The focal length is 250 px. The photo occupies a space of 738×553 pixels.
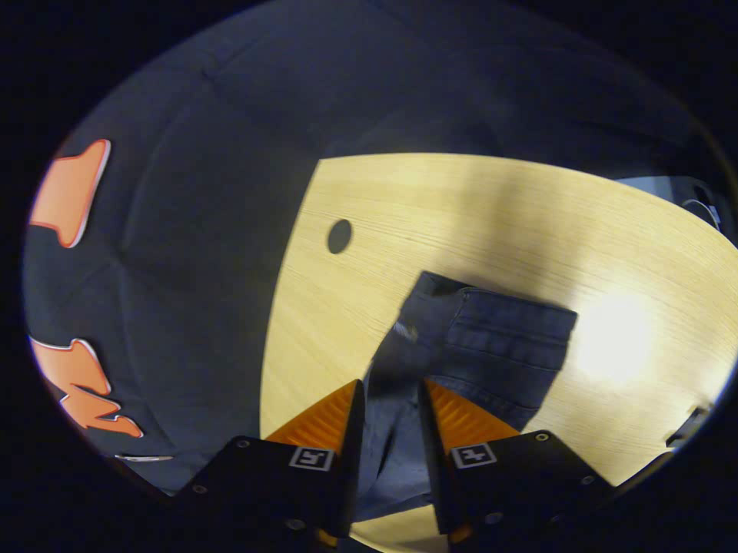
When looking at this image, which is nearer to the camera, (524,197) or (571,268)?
(571,268)

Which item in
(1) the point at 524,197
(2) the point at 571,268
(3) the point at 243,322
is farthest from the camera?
(3) the point at 243,322

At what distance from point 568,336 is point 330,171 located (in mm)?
403

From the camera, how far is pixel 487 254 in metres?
0.21

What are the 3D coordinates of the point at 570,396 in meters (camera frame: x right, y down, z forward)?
(0.176, 0.120, 0.137)

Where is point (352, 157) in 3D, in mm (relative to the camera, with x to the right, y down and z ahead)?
(-28, -210, 342)

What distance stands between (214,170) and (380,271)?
0.855 feet

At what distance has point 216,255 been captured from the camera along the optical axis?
0.30 meters

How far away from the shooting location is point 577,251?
15.6 cm

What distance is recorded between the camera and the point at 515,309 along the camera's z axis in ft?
0.59

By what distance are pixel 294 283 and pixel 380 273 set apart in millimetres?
173

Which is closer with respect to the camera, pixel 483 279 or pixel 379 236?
pixel 483 279

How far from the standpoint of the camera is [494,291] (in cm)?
20.3

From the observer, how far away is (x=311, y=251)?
1.210 ft

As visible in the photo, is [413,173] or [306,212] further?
[306,212]

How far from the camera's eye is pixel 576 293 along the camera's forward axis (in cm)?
15.4

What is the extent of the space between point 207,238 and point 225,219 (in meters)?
0.04

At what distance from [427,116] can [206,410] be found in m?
0.82

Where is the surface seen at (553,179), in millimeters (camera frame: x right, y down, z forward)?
(175, -109, 171)

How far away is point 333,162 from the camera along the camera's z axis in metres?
0.37

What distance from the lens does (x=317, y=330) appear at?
13.54 inches

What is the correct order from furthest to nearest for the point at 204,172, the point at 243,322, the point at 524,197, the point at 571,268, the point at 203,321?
the point at 243,322, the point at 203,321, the point at 204,172, the point at 524,197, the point at 571,268
